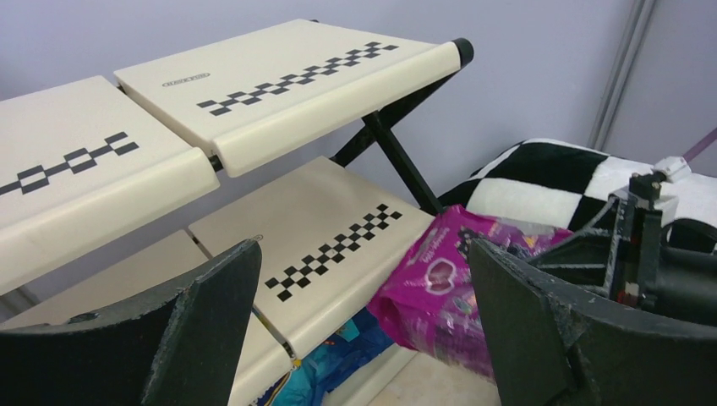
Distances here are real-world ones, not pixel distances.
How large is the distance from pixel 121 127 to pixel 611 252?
0.350m

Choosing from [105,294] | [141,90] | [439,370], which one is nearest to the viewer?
[141,90]

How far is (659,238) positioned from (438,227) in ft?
0.527

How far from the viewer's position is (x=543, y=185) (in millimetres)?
557

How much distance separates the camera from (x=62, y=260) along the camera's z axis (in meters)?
0.170

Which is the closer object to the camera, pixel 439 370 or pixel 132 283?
pixel 132 283

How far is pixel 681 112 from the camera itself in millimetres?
712

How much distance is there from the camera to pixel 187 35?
464 mm

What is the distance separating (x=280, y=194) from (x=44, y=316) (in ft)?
0.952

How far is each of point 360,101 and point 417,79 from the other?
63mm

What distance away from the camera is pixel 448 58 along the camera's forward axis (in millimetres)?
319

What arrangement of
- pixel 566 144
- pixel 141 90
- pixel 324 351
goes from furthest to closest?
pixel 566 144
pixel 324 351
pixel 141 90

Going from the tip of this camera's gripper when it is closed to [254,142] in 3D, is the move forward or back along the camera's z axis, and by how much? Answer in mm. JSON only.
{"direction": "forward", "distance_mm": 71}

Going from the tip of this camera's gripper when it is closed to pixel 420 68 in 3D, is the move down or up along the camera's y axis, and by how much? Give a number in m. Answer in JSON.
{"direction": "up", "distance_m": 0.130}

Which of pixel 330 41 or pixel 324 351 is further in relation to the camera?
pixel 324 351

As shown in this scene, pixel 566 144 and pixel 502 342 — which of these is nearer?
pixel 502 342

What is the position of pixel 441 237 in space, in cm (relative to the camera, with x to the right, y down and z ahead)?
(6.8, 3.0, 32.2)

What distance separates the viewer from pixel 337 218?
18.48 inches

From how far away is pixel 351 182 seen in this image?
1.742 feet

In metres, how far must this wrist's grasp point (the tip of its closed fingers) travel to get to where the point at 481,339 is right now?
0.139

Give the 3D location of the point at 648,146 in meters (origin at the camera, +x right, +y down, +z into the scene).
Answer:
(0.622, -0.123, 0.791)

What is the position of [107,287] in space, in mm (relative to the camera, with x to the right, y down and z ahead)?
(-290, 95, 408)

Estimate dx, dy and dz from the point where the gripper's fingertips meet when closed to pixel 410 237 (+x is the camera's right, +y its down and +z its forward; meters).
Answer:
(0.054, 0.021, 0.279)

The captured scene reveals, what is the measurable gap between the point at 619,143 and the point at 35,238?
3.378 ft

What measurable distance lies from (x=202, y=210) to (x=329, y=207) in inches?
9.91

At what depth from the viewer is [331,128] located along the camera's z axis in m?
0.253

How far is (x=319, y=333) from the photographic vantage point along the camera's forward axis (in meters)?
0.351
